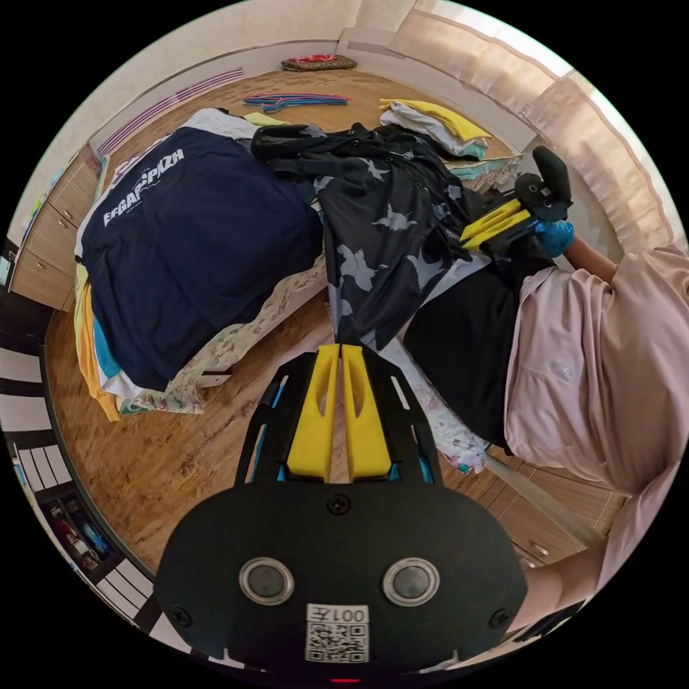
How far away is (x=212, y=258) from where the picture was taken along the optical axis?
0.276m

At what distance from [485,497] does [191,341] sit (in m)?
1.500

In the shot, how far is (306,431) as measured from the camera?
2.85 inches

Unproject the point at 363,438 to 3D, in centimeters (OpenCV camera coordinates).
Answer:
(0.6, 3.3, 7.1)

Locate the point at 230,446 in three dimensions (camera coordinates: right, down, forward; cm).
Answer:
(-55.2, 44.7, 78.6)

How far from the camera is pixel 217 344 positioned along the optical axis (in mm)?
418

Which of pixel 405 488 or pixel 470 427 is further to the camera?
pixel 470 427

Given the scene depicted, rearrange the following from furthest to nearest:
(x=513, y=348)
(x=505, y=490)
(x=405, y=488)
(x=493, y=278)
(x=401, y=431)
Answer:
(x=505, y=490), (x=493, y=278), (x=513, y=348), (x=401, y=431), (x=405, y=488)

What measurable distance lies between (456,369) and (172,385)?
25.33 inches

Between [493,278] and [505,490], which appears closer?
[493,278]

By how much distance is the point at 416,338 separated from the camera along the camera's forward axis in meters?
0.319

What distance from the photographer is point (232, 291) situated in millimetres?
307

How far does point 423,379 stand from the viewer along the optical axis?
1.224 feet

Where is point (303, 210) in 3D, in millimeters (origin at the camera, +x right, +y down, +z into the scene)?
(-80, -247, 305)

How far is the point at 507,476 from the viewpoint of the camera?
0.847 ft

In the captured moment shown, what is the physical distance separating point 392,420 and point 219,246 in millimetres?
370

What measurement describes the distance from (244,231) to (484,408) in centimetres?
49.2

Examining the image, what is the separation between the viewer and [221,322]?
1.026ft

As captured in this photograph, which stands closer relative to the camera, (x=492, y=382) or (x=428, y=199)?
(x=492, y=382)

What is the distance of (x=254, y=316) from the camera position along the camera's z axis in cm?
36.7

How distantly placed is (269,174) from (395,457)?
477 mm

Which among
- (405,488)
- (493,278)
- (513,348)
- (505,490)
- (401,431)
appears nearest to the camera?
(405,488)

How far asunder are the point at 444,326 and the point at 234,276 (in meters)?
0.347
